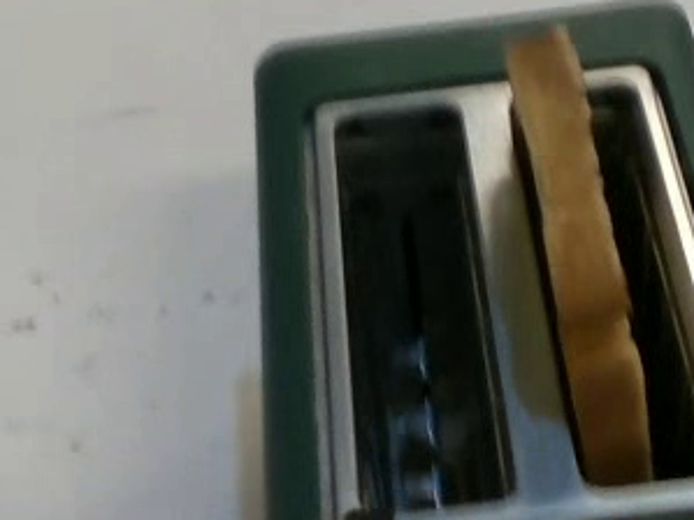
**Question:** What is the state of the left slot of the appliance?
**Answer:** The left slot is empty.

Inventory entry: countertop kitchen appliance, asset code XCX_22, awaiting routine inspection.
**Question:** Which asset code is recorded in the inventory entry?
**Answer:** XCX_22

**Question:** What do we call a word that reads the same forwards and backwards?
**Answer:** It is called a palindrome.

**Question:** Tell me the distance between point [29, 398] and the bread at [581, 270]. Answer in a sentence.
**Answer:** The distance from point [29, 398] to the bread at [581, 270] is 311 mm.

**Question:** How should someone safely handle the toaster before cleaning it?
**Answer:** Unplug it and let it cool completely before touching the metal parts.

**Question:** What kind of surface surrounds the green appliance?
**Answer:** A white surface with small dark marks

